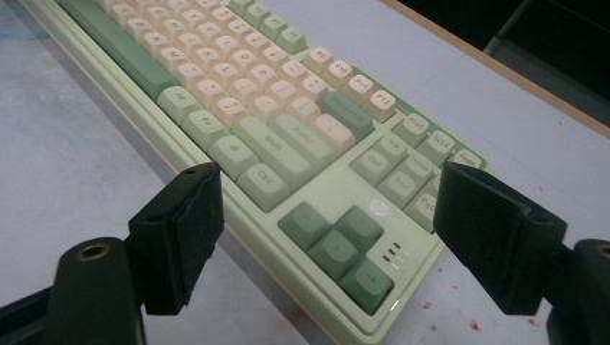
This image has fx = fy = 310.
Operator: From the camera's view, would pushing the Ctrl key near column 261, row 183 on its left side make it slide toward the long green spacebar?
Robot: No.
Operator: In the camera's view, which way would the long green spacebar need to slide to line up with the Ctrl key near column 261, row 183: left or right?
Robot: Right.
